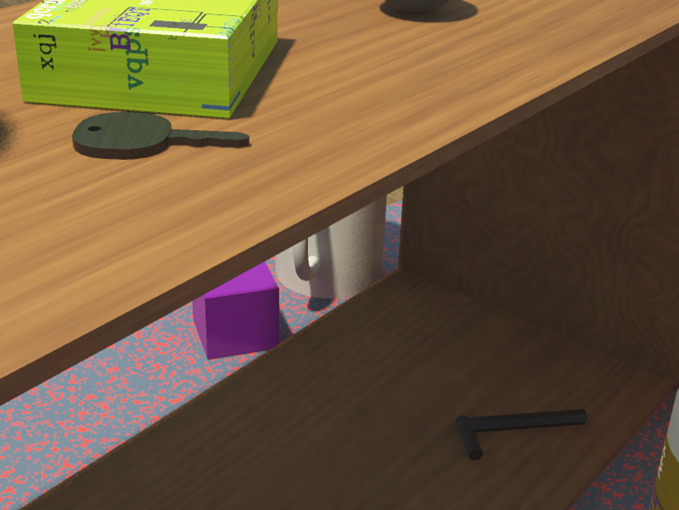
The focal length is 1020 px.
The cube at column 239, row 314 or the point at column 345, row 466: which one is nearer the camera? the point at column 345, row 466
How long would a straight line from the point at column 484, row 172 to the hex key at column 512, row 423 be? 17.2 centimeters
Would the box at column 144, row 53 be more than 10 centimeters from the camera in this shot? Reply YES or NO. YES
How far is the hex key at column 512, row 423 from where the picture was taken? 58.5 centimeters
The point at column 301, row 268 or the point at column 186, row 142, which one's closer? the point at column 186, row 142
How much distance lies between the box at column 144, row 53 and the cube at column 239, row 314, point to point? 34.3 centimeters
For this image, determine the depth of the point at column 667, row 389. 62.7 centimeters
